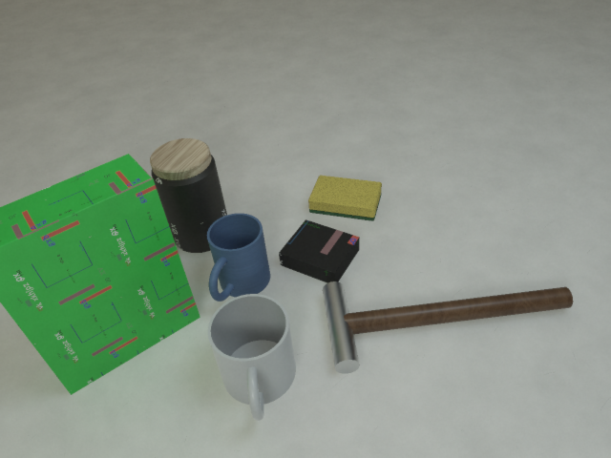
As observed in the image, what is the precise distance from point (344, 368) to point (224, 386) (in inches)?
5.14

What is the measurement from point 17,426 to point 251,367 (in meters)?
0.266

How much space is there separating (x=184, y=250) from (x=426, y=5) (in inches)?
40.44

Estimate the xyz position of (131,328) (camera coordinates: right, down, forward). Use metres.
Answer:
(-0.192, 0.110, 0.548)

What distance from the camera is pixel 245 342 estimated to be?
57.1cm

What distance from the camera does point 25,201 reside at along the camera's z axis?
1.485ft

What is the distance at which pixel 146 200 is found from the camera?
0.475 m

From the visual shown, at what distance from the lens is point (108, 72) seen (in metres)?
1.159

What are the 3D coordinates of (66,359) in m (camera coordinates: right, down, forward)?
(-0.247, 0.134, 0.514)

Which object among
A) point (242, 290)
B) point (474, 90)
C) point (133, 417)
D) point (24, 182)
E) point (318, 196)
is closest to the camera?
point (133, 417)

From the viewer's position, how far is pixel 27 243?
1.387 feet

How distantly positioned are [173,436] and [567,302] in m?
0.455

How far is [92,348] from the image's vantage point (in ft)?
1.732

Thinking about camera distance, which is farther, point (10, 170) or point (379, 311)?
point (10, 170)

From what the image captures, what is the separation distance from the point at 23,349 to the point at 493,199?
2.154 ft

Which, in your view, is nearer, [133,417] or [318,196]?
[133,417]

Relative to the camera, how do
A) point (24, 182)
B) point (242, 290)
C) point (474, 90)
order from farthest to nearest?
point (474, 90) > point (24, 182) > point (242, 290)

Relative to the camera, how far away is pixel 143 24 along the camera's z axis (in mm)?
1374

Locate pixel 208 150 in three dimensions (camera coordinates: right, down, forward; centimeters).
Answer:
(-12.2, -9.9, 62.7)

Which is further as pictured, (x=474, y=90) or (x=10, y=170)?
(x=474, y=90)

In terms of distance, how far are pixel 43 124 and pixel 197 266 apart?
559 mm

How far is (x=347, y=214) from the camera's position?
28.51 inches

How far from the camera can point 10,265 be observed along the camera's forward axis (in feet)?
1.389
